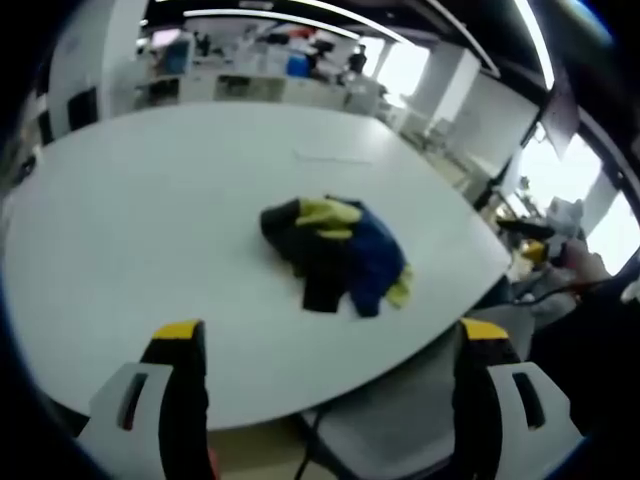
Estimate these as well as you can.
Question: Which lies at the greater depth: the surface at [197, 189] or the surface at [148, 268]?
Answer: the surface at [197, 189]

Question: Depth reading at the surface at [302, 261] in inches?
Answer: ~13.1 inches

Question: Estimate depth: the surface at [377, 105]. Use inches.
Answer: ~84.9 inches

